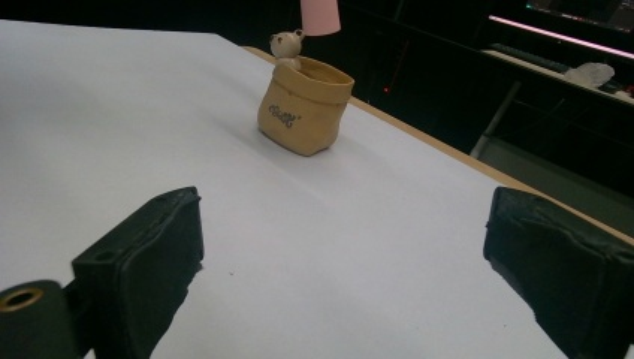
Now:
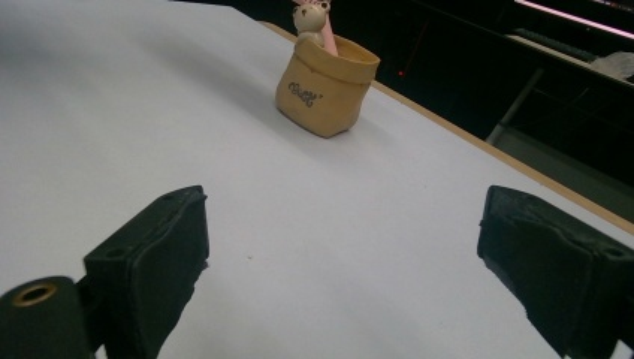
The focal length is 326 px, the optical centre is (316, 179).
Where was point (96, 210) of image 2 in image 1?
[79, 236]
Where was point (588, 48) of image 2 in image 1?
[561, 60]
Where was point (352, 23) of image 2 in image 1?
[334, 44]
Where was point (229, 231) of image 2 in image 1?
[210, 251]
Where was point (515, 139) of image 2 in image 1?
[500, 149]
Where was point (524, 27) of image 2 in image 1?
[500, 42]
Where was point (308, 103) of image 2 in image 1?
[288, 124]
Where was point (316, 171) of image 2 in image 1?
[297, 189]
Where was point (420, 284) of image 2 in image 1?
[399, 294]
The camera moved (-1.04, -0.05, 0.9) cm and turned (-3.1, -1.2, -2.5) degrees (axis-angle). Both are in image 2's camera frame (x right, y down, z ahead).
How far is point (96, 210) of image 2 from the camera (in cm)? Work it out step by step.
Same point in image 1: (79, 236)
Lens distortion: small
Without the rotation = (79, 236) rotated by (3.1, 1.2, 2.5) degrees = (89, 207)
Parallax in x = 89 - 96 = -7 px, too small to triangulate
Depth by eye: about 17.5 cm
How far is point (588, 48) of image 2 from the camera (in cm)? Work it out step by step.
Same point in image 1: (561, 60)
Lens distortion: small
Without the rotation = (561, 60) rotated by (3.1, 1.2, 2.5) degrees = (583, 49)
Parallax in x = 583 - 588 = -5 px, too small to triangulate
Depth by eye: about 121.9 cm
